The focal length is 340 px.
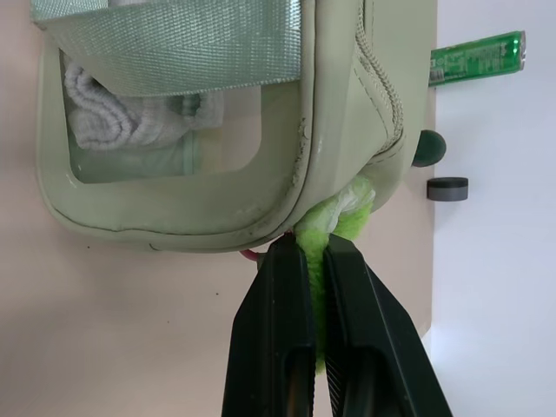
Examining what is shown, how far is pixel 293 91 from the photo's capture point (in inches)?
3.05

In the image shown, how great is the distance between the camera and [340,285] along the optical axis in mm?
69

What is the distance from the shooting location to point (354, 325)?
6.3 centimetres

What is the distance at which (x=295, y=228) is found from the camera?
0.280 ft

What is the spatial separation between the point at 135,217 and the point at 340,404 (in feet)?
0.276

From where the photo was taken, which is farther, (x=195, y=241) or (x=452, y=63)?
(x=452, y=63)

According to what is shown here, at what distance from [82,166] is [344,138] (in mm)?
119

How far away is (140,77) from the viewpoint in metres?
0.098

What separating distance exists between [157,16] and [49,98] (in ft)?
0.309

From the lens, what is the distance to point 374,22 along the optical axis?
90mm

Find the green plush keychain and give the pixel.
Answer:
(342, 218)

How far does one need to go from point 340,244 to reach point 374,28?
0.058 meters

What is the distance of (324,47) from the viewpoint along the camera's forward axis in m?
0.070

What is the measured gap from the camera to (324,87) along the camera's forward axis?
0.071m

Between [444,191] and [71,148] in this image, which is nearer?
[71,148]

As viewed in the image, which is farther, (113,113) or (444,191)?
(444,191)

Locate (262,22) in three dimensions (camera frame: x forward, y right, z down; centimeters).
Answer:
(7.4, -0.3, -4.1)

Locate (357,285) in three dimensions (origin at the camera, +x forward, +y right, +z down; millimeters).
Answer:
(69, 17, 15)
